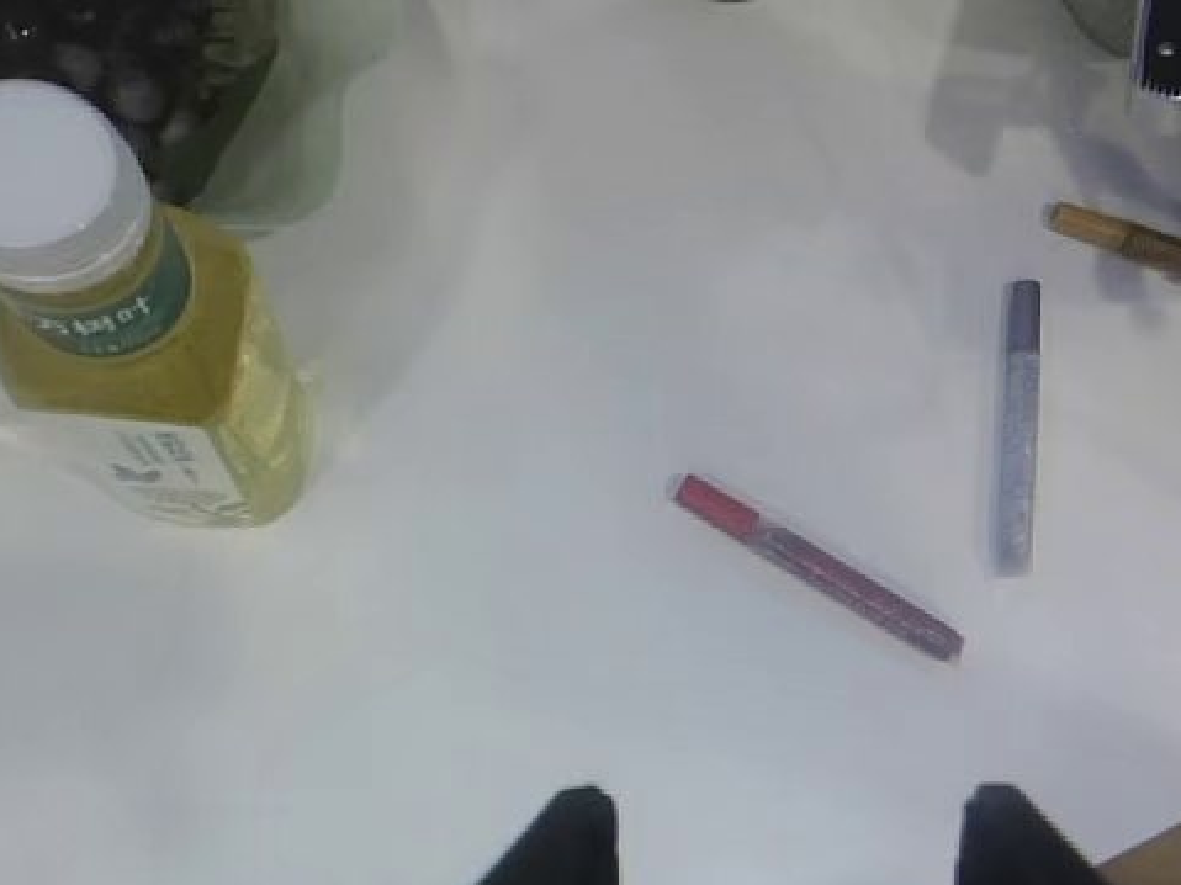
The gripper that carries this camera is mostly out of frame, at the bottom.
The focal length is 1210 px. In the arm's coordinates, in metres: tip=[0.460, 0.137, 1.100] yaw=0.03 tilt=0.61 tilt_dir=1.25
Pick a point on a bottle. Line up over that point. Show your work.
Bottle: pixel (144, 368)
Spot straight below the gripper: (559, 810)
Error right in the image ~ -0.117 m
Error up in the image ~ 0.111 m
Image right, in the arm's axes = (cos(yaw), sin(yaw)) = (cos(0.03), sin(0.03)) = (1.000, 0.030)
Image up, in the arm's axes = (-sin(yaw), cos(yaw)) = (-0.030, 1.000)
Move = error right * image right + error up * image up = -0.117 * (1.000, 0.030) + 0.111 * (-0.030, 1.000) = (-0.120, 0.107) m
Goal = tip + move = (0.460, 0.137) + (-0.120, 0.107) = (0.340, 0.244) m
Distance to move = sqrt((-0.120)**2 + 0.107**2) = 0.161 m
Lined up to begin with (within 0.02 m)? 0.161 >= 0.02, so no
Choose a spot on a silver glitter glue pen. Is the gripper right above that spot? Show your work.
Silver glitter glue pen: pixel (1021, 375)
Spot straight below the gripper: (559, 810)
Error right in the image ~ 0.187 m
Error up in the image ~ 0.183 m
Image right, in the arm's axes = (cos(yaw), sin(yaw)) = (cos(0.03), sin(0.03)) = (1.000, 0.030)
Image up, in the arm's axes = (-sin(yaw), cos(yaw)) = (-0.030, 1.000)
Move = error right * image right + error up * image up = 0.187 * (1.000, 0.030) + 0.183 * (-0.030, 1.000) = (0.182, 0.189) m
Goal = tip + move = (0.460, 0.137) + (0.182, 0.189) = (0.642, 0.326) m
Distance to move = sqrt(0.182**2 + 0.189**2) = 0.262 m
Lined up (within 0.02 m)? 0.262 >= 0.02, so no
